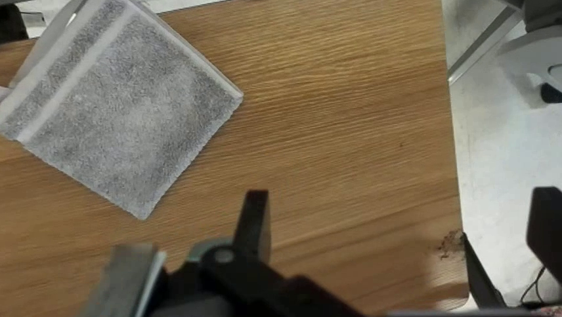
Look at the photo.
- the table at 327,113 camera distance: 21.3 inches
- point 550,158 farther than point 559,199 by: 58.2 inches
- point 506,54/point 346,25 farther from lens: Point 506,54
- point 251,187 distance to camera: 21.6 inches
- point 40,127 range from camera: 18.5 inches
- measured depth of point 24,129: 18.4 inches
